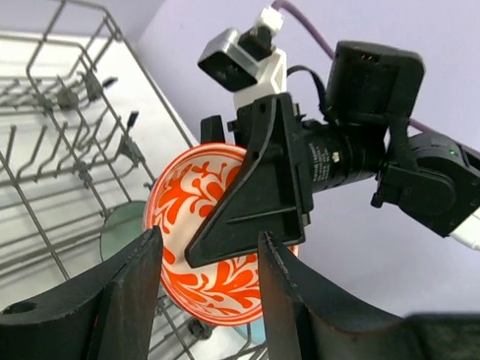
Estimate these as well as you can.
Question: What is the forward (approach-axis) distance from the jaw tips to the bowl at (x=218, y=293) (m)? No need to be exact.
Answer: 0.03 meters

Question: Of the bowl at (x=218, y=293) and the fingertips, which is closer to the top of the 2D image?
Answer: the fingertips

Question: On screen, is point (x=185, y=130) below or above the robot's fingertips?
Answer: above

